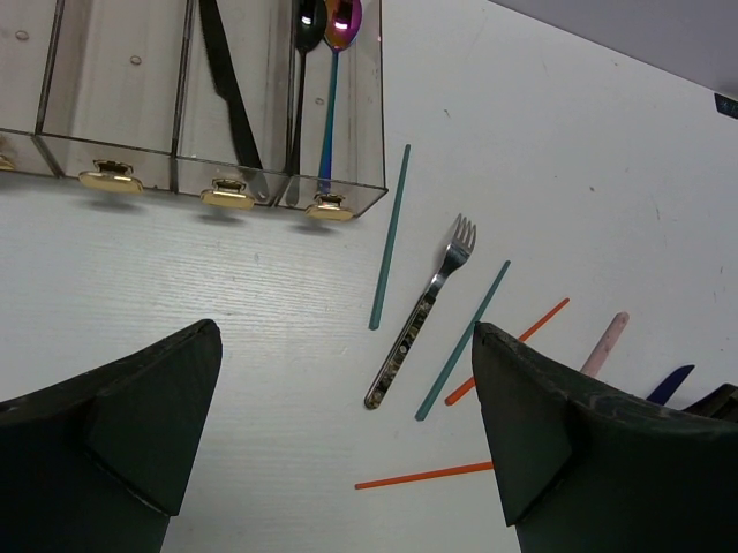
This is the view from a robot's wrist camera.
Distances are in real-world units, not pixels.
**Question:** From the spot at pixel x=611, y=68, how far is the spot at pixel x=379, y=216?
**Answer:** 42.8cm

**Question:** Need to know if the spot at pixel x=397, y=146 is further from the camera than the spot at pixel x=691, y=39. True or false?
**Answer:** false

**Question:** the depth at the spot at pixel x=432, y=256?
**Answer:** 43.7cm

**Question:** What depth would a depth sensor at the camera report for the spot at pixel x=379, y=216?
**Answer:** 42.5cm

